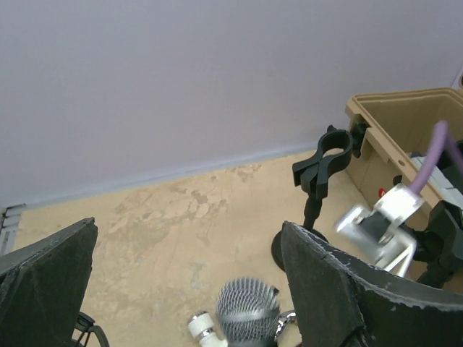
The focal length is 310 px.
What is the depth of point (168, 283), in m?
0.55
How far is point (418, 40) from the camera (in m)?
0.69
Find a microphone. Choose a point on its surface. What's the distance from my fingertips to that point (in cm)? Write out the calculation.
Where the fingertips would meet: pixel (189, 227), depth ≈ 14.8 cm
Microphone: pixel (247, 305), depth ≈ 22.5 cm
Forward = object depth − fingertip depth = 22.5 − 14.8 = 7.7 cm
Right of the fingertips ≈ 3.8 cm
Down from the fingertips ≈ 7.0 cm
Total distance = √(forward² + right² + down²) = √(7.7² + 3.8² + 7.0²) = 11.1 cm
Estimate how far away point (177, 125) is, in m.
0.69
